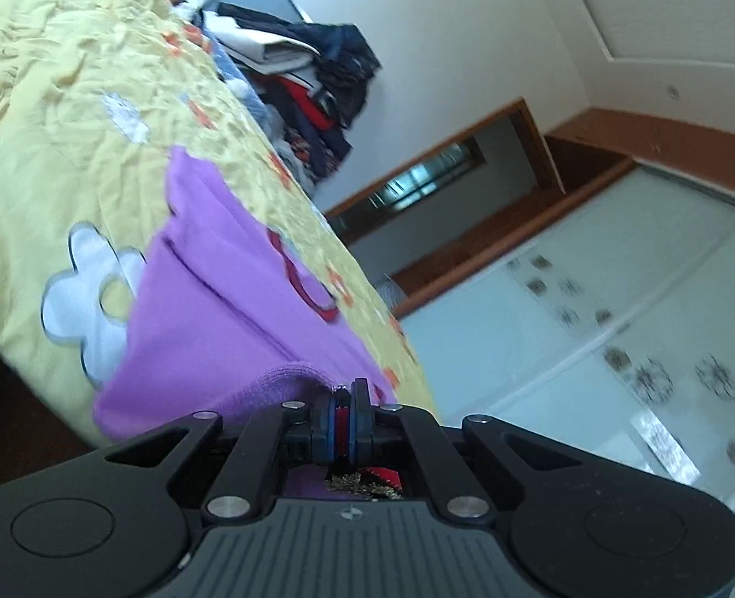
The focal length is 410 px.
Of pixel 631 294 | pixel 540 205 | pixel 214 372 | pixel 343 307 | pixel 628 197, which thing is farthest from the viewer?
pixel 540 205

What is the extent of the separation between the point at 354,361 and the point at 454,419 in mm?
890

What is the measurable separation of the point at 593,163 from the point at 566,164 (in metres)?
0.407

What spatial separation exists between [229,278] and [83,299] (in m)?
0.172

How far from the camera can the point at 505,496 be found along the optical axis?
0.227 feet

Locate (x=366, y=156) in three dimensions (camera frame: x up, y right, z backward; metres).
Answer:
(0.992, -0.002, -2.721)

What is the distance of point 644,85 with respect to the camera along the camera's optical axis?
192.9cm

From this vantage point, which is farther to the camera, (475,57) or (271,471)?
(475,57)

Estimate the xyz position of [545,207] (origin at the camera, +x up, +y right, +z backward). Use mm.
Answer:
(685, 1352, -2833)

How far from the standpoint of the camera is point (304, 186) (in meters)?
2.382

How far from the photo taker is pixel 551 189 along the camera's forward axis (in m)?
3.045

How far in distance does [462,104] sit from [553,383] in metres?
2.173

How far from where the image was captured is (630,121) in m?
2.143

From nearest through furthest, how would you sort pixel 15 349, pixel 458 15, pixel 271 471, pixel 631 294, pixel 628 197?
pixel 271 471 < pixel 15 349 < pixel 631 294 < pixel 628 197 < pixel 458 15

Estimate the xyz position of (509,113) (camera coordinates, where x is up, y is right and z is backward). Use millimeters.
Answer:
(1421, 1110, -2781)

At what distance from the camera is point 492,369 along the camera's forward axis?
56.89 inches

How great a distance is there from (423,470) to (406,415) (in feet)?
0.098

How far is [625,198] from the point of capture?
169.7 centimetres

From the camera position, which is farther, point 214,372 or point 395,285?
point 395,285

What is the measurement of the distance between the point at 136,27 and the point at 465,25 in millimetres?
2644

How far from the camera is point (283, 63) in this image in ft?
6.092

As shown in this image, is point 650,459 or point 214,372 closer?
point 214,372

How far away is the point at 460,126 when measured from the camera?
8.879ft
